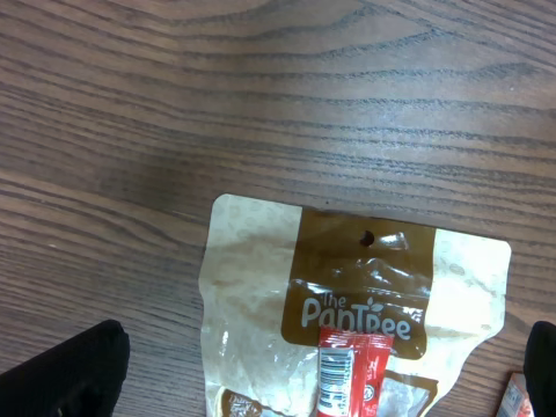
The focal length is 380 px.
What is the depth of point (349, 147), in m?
0.185
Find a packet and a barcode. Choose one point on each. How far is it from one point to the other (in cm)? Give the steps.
Packet: pixel (309, 270), depth ≈ 18.0 cm
Barcode: pixel (337, 358), depth ≈ 17.2 cm
Offset across the image ≈ 4.1 cm
Depth offset = 18.0 − 17.2 = 0.8 cm
Total distance = √(offset across the image² + depth offset²) = √(4.1² + 0.8²) = 4.2 cm
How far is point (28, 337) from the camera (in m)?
0.196
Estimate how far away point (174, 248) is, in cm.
19.0
